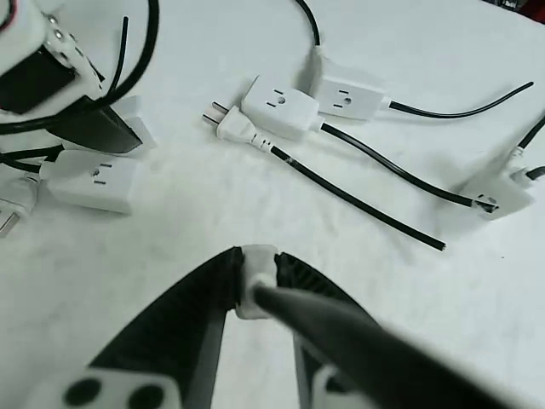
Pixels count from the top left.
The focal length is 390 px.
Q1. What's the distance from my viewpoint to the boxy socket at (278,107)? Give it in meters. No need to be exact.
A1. 0.26

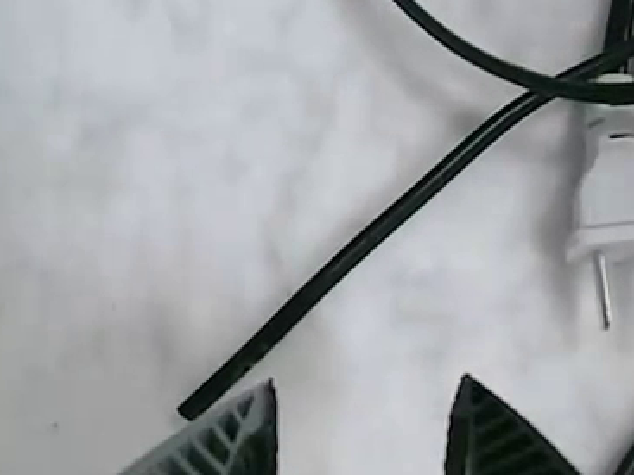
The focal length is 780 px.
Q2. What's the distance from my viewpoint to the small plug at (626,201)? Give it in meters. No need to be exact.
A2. 0.14

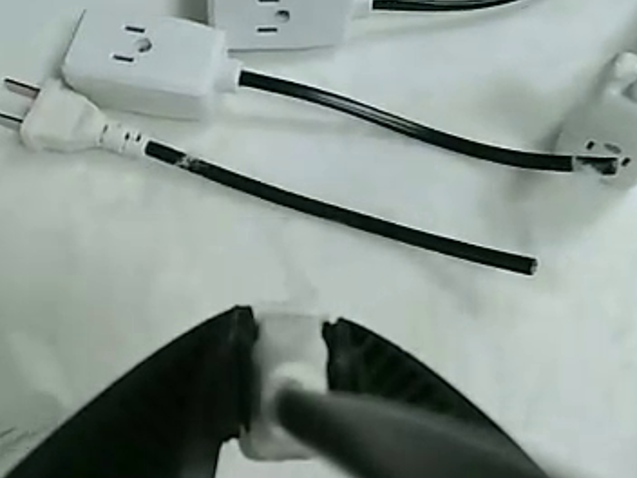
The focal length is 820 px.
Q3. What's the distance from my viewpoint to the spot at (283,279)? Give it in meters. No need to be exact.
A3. 0.26

